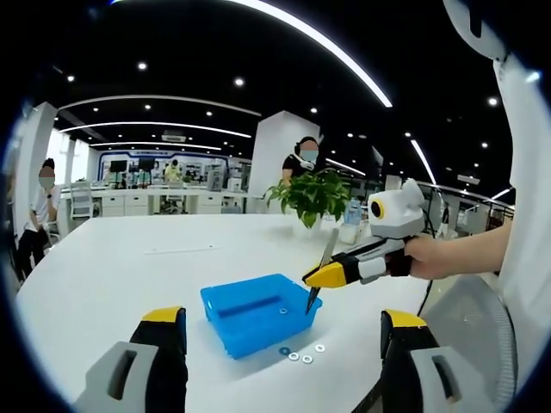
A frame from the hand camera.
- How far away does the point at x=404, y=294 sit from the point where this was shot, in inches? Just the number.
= 15.4
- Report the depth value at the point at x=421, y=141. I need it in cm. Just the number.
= 267.8
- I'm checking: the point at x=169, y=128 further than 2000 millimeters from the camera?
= Yes
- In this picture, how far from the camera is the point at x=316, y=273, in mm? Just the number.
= 211
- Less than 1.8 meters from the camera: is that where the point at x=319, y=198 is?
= Yes
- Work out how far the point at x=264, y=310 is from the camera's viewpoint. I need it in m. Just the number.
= 0.308
